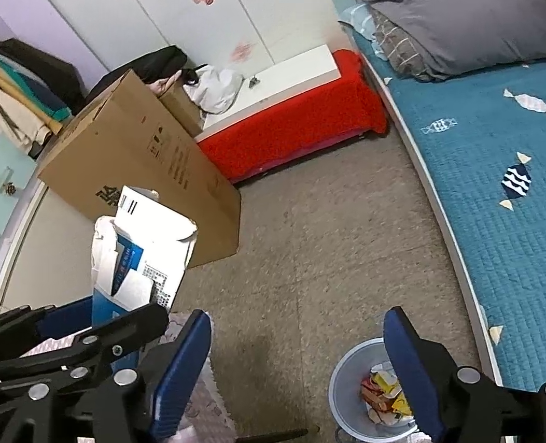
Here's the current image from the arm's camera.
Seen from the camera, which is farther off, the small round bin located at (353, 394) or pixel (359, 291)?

pixel (359, 291)

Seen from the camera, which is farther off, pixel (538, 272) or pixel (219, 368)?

pixel (219, 368)

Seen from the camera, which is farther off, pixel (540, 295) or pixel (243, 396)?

pixel (243, 396)

